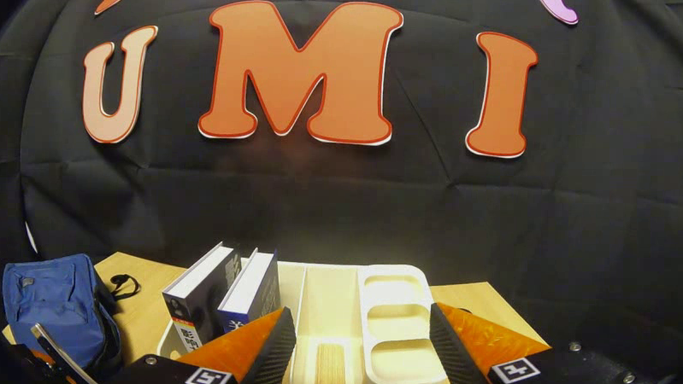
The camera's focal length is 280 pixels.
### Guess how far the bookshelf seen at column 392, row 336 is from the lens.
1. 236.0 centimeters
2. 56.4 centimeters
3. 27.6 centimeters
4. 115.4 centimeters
3

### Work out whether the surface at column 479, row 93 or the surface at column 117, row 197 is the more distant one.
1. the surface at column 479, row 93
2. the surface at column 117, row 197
2

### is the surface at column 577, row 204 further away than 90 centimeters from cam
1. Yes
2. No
2

